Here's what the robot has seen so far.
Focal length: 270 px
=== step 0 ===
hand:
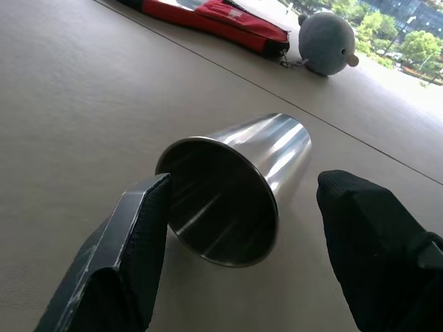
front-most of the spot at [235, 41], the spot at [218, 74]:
The spot at [218, 74]
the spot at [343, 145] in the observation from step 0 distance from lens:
28.1 centimetres
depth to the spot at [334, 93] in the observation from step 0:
38.7 centimetres
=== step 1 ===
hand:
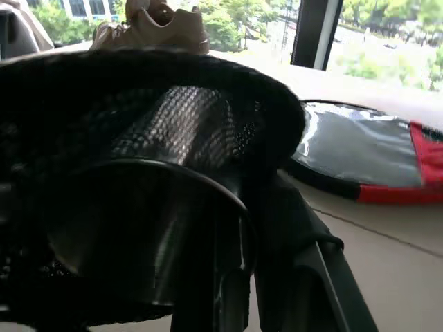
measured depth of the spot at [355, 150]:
29.9 centimetres
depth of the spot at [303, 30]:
71.7 centimetres
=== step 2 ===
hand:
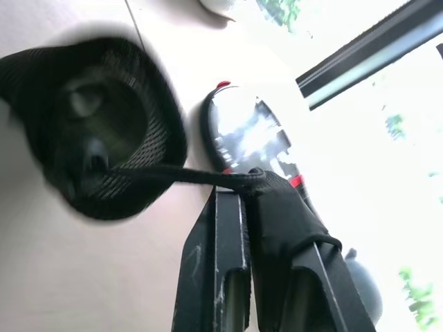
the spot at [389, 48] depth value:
64.9 centimetres
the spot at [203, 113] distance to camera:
31.8 centimetres
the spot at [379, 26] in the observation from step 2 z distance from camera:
64.6 centimetres
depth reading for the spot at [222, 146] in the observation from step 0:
10.2 centimetres
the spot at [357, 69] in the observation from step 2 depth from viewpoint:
72.0 centimetres
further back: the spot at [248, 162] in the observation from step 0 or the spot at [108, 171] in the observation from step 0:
The spot at [108, 171] in the observation from step 0
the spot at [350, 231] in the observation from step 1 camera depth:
22.6 centimetres
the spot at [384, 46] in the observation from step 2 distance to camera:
65.3 centimetres
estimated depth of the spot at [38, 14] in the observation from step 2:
22.0 centimetres
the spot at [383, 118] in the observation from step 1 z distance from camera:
36.6 centimetres
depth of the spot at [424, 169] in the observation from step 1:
26.5 centimetres
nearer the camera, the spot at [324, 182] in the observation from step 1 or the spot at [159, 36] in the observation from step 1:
The spot at [324, 182] in the observation from step 1
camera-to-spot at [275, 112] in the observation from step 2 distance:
46.1 centimetres
